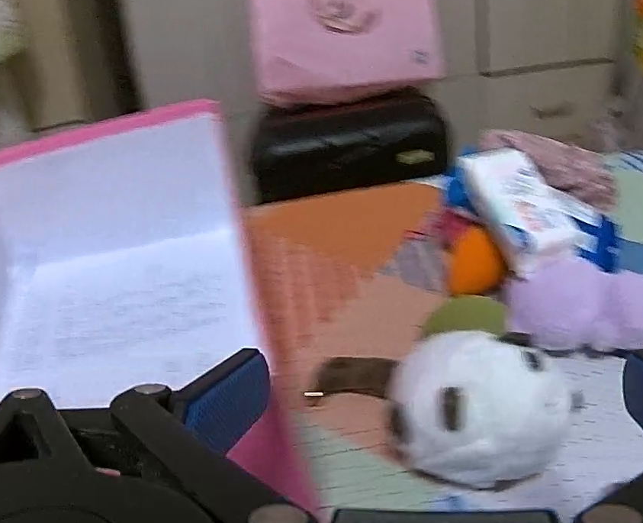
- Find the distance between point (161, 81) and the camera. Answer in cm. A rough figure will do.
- 102 cm or so.
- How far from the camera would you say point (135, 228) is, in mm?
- About 438 mm.
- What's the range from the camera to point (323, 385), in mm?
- That's 309 mm.
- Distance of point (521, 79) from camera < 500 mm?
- No.
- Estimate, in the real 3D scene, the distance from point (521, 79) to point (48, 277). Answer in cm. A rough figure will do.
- approx 104 cm
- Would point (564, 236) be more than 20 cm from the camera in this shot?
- Yes.
